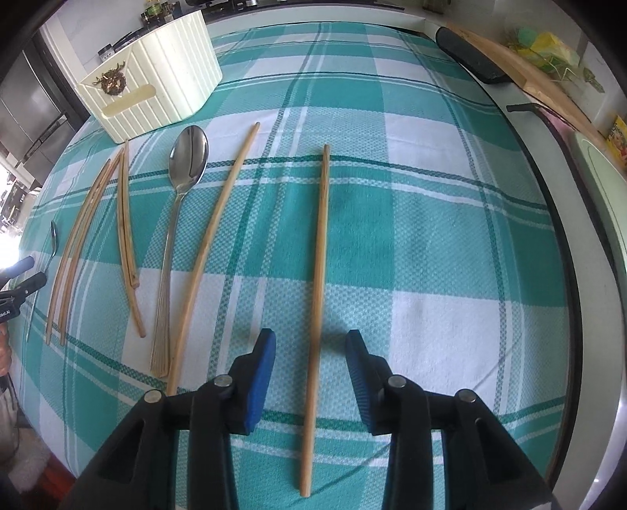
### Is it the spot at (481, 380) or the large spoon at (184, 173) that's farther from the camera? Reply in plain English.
As for the spot at (481, 380) and the large spoon at (184, 173), the farther away is the large spoon at (184, 173).

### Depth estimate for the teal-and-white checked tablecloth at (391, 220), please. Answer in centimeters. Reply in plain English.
The distance between the lens and the teal-and-white checked tablecloth at (391, 220) is 14.8 centimeters.

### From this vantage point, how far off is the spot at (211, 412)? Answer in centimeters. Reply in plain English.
Looking through the camera, the spot at (211, 412) is about 6.1 centimeters away.

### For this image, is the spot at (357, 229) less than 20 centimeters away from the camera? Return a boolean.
true

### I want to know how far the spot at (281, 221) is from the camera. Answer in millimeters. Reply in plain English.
The distance between the lens and the spot at (281, 221) is 154 millimeters.

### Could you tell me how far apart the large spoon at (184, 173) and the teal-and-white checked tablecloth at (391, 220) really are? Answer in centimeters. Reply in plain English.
In the real scene, the large spoon at (184, 173) and the teal-and-white checked tablecloth at (391, 220) are separated by 16.3 centimeters, point to point.

